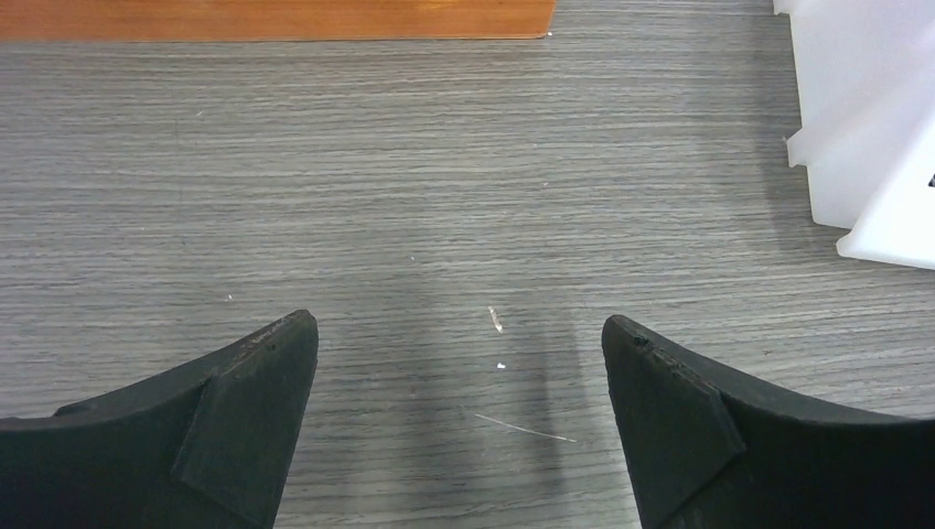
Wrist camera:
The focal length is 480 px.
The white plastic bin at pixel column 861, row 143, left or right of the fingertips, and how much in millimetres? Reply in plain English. Roughly 146 millimetres to the right for the white plastic bin.
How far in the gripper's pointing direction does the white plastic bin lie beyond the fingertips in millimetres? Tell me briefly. Looks like 62 millimetres.
